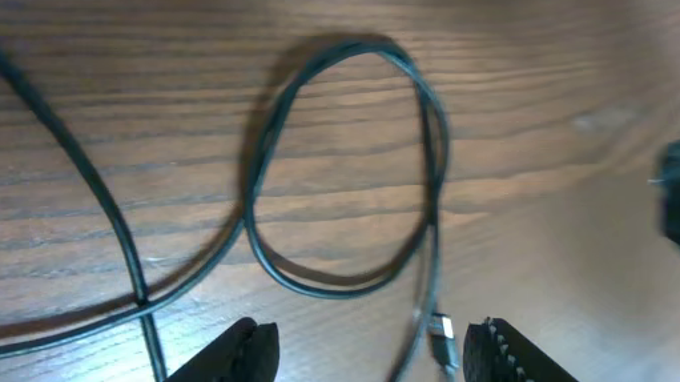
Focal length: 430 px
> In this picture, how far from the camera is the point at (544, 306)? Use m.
Looks like 0.295 m.
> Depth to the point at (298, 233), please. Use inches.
The depth is 8.4 in.
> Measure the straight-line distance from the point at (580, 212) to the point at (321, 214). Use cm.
Close to 21.2 cm.
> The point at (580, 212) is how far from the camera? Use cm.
Depth: 31.2 cm.
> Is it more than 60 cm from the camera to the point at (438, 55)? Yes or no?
No.
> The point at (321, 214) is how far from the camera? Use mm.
The depth is 217 mm.
